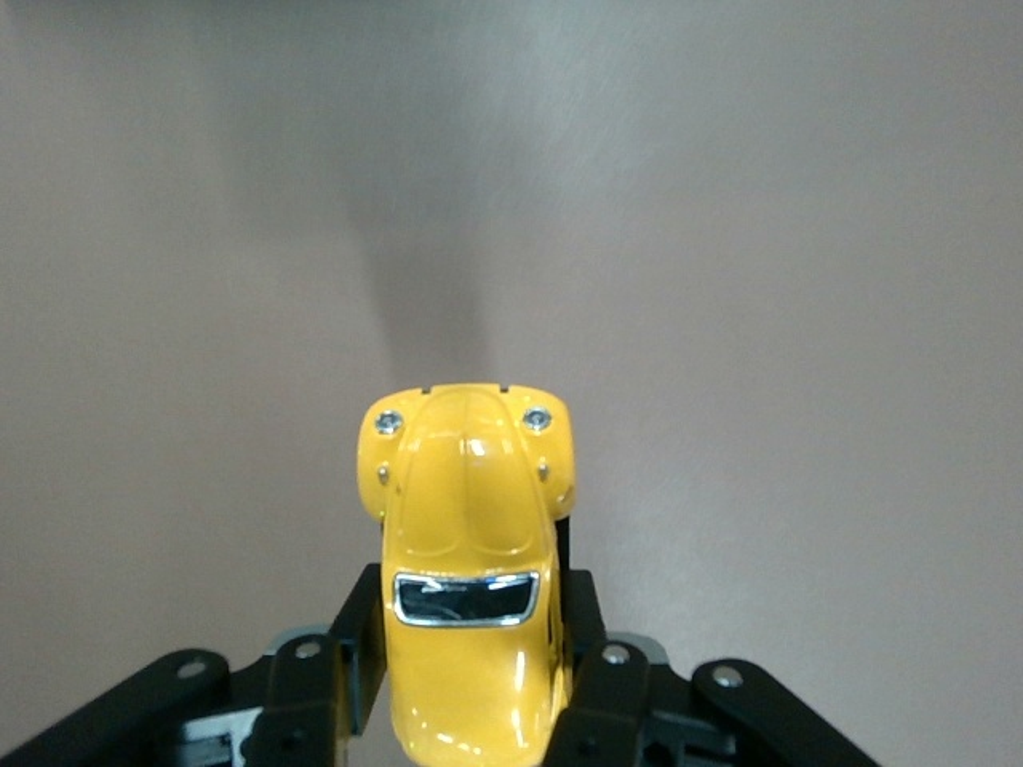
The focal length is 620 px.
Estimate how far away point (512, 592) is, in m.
0.127
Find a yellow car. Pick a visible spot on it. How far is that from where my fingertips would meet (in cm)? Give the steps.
Where the fingertips would meet: at (477, 624), depth: about 16.4 cm
Yellow car: at (467, 464), depth: about 12.7 cm
Forward = object depth - fingertip depth = 12.7 - 16.4 = -3.7 cm
Right of the fingertips: about 0.0 cm
Down from the fingertips: about -4.7 cm
Straight-line distance = sqrt(forward^2 + right^2 + down^2) = sqrt((-3.7)^2 + 0.0^2 + (-4.7)^2) = 6.0 cm
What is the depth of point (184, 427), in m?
0.312
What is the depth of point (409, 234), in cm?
29.1
